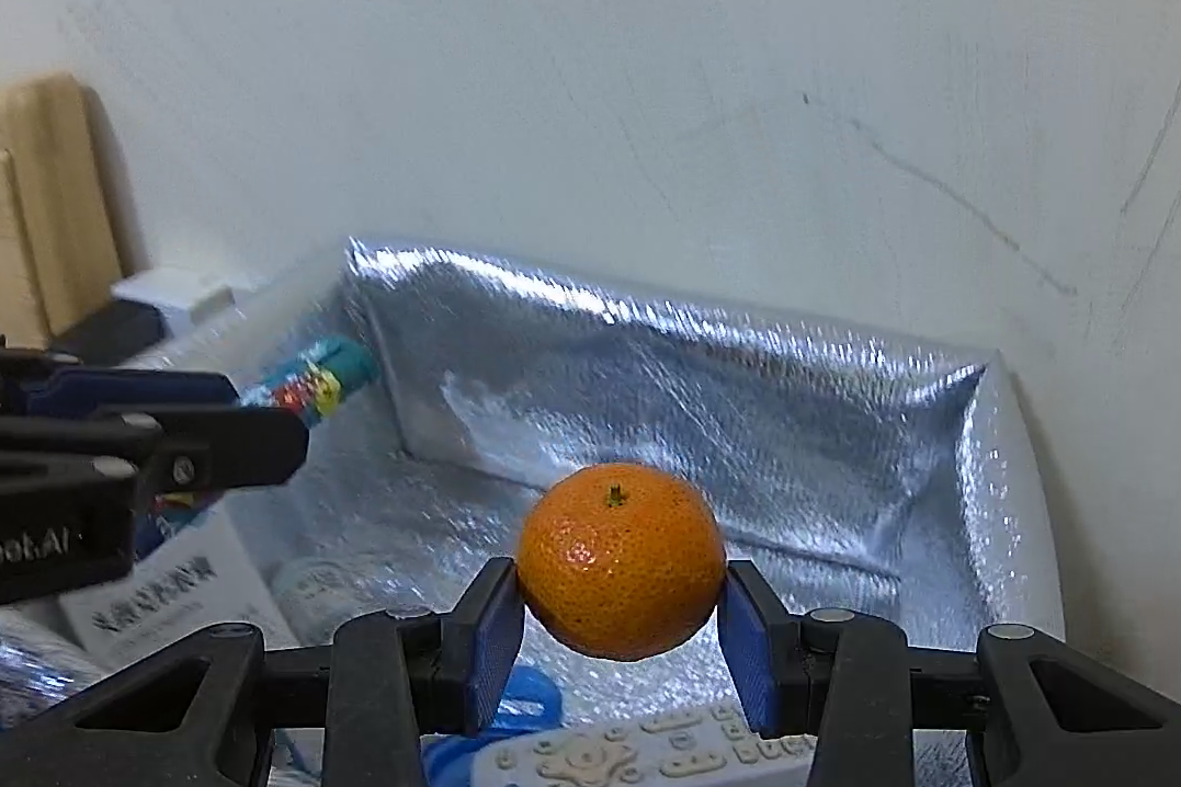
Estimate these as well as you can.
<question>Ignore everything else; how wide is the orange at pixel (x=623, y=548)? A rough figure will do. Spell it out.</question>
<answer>three centimetres</answer>
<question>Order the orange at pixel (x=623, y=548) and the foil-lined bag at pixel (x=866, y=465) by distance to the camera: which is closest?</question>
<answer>the orange</answer>
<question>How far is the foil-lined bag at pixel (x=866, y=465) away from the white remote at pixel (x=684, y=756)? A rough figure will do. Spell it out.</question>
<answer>thirteen centimetres</answer>
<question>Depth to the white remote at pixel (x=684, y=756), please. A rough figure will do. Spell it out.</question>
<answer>twenty-five centimetres</answer>
